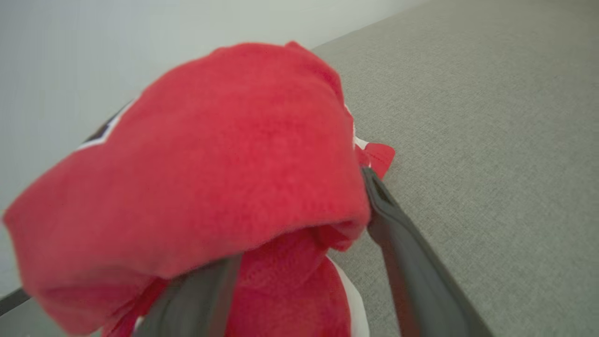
<question>What depth does the camera see the spot at pixel (x=168, y=44) at? No need to be exact.</question>
<answer>~41 cm</answer>
<question>Can you estimate how far the spot at pixel (x=506, y=303) is from the spot at pixel (x=503, y=252)? No need to be exact.</question>
<answer>~3 cm</answer>
<question>Which has the lower depth value, the spot at pixel (x=493, y=39) or the spot at pixel (x=506, y=303)?</question>
<answer>The spot at pixel (x=506, y=303)</answer>
<question>Say which is nearer to the lens: the spot at pixel (x=503, y=252) or the spot at pixel (x=495, y=145).</question>
<answer>The spot at pixel (x=503, y=252)</answer>
<question>Guess how far the spot at pixel (x=371, y=40) is from the lens. No need to be exact.</question>
<answer>~35 cm</answer>
<question>Is the spot at pixel (x=411, y=135) in excess of 9 cm from the lens?</question>
<answer>Yes</answer>
<question>Say how far the spot at pixel (x=371, y=40) is from the spot at pixel (x=493, y=39). No need to be exact.</question>
<answer>~16 cm</answer>
